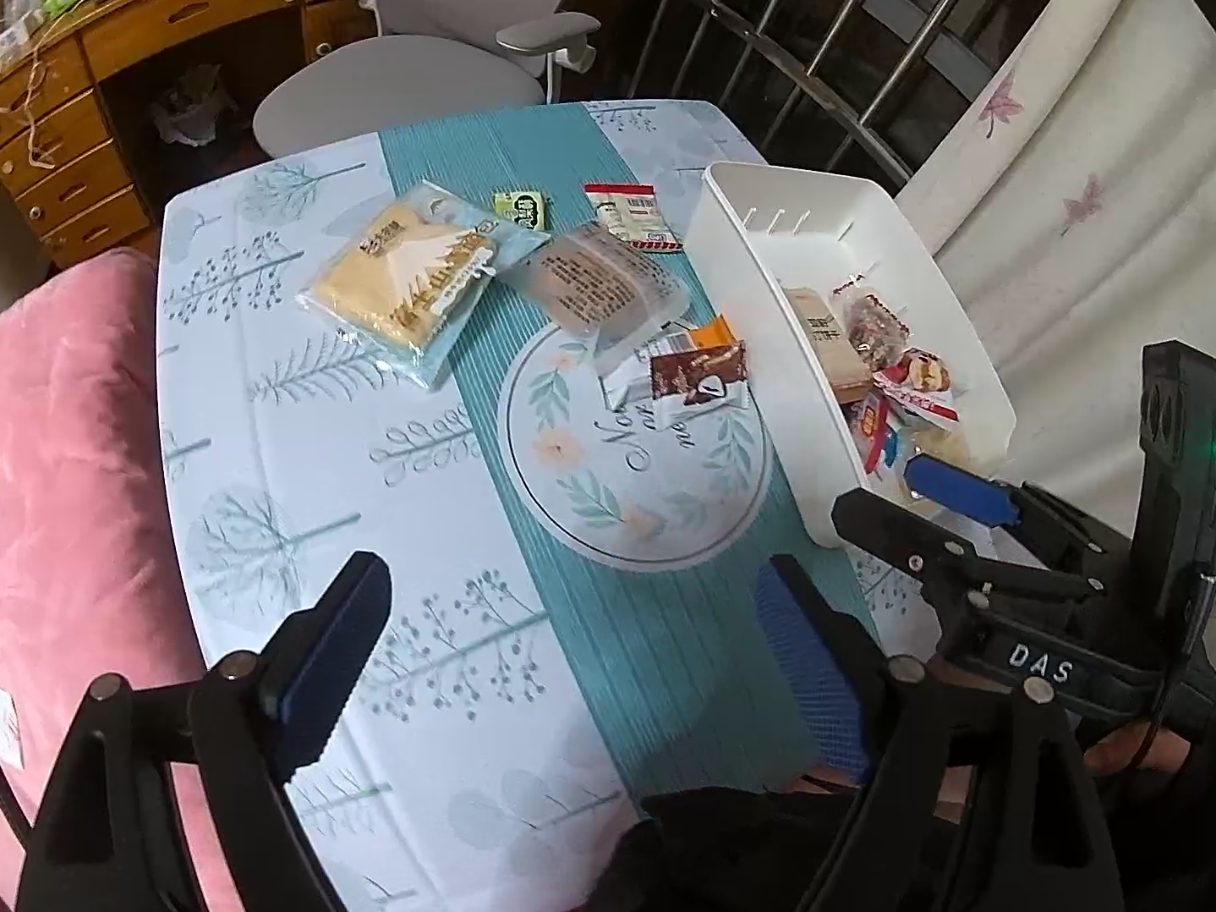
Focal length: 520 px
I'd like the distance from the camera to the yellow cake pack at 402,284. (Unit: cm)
Approx. 34.5 centimetres.
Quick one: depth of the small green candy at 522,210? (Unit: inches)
Approx. 16.2 inches.
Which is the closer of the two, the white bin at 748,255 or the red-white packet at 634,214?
The white bin.
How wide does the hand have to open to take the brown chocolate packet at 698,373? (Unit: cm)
Approx. 4.7 centimetres.
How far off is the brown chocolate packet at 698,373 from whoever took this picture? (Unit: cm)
Approx. 36.5 centimetres.
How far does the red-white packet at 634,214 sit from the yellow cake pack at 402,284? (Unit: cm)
Approx. 21.9 centimetres.
